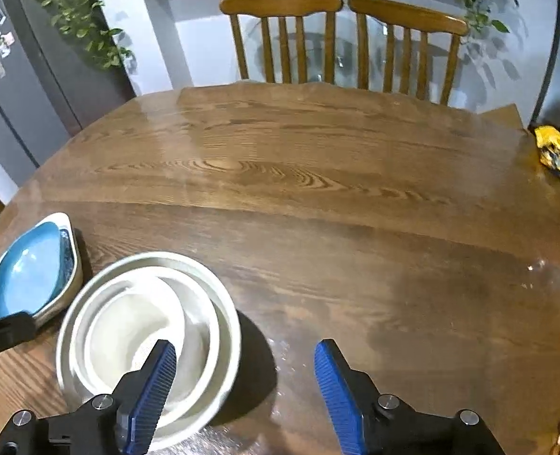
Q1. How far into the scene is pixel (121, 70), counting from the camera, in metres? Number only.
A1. 1.119

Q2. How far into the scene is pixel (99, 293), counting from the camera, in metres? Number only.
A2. 0.177

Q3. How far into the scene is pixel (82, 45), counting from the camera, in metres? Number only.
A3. 0.841

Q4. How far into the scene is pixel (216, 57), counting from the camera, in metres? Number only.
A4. 1.198

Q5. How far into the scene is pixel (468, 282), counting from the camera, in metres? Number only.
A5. 0.228

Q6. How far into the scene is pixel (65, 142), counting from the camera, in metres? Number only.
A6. 0.964

